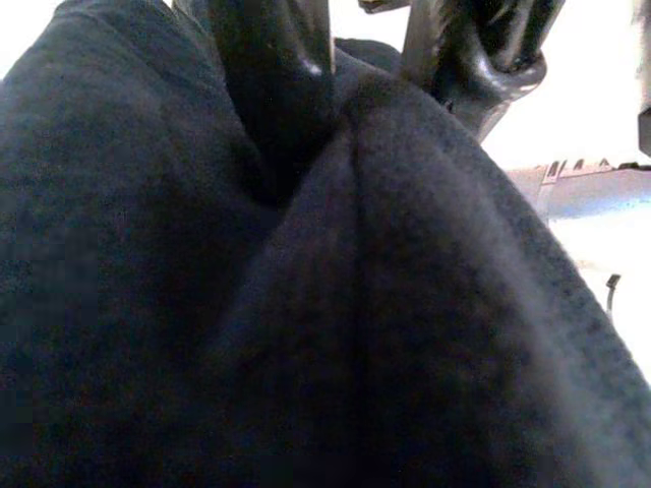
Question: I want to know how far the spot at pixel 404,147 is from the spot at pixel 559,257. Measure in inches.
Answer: Approximately 1.3in.

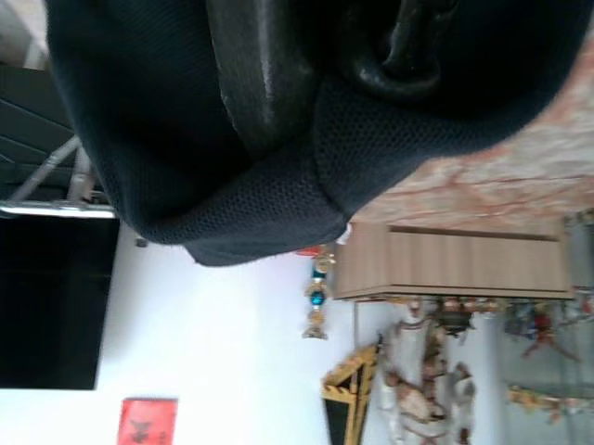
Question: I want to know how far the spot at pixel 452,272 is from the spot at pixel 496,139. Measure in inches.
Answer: Approximately 41.7in.

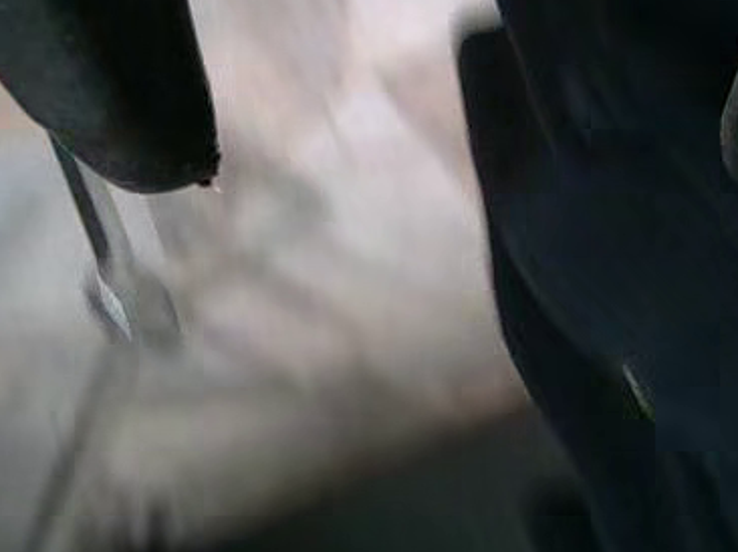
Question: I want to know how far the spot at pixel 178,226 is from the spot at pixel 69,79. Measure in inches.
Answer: Approximately 35.8in.

